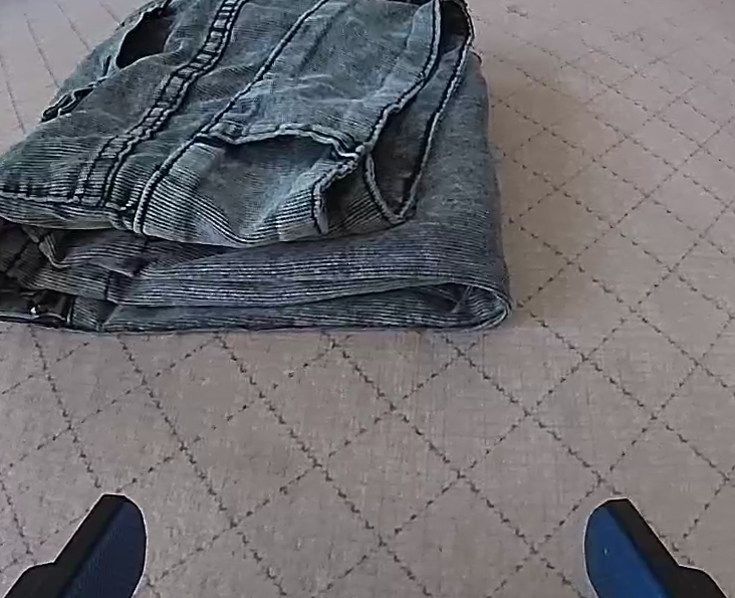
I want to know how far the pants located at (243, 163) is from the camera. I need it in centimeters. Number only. 22.1
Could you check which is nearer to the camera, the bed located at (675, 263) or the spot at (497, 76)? bed located at (675, 263)
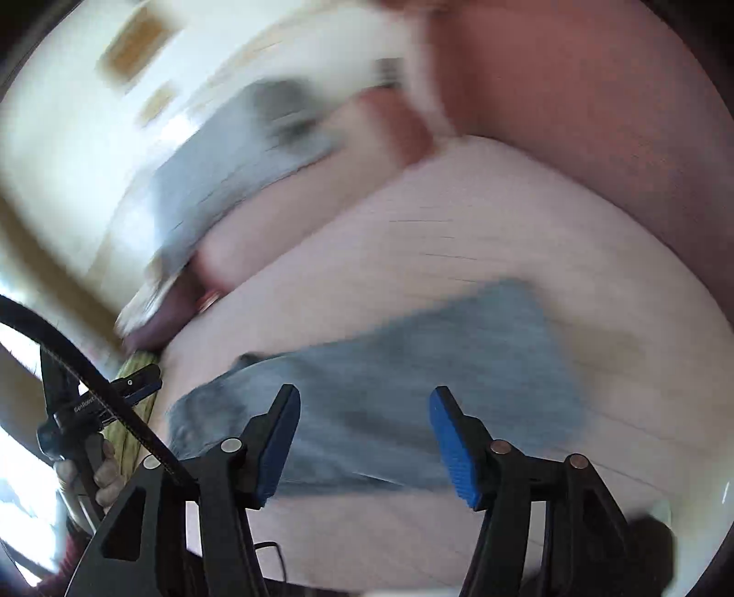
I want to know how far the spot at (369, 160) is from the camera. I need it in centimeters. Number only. 58.3
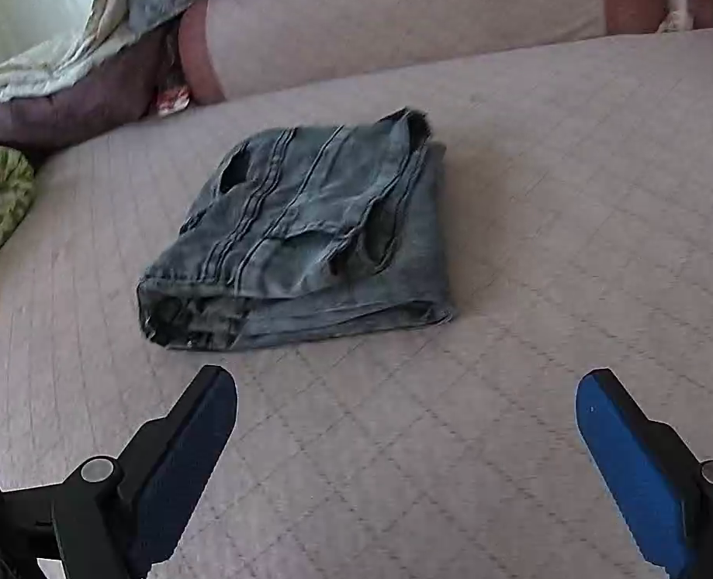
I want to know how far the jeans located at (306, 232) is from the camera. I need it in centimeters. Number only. 31.1
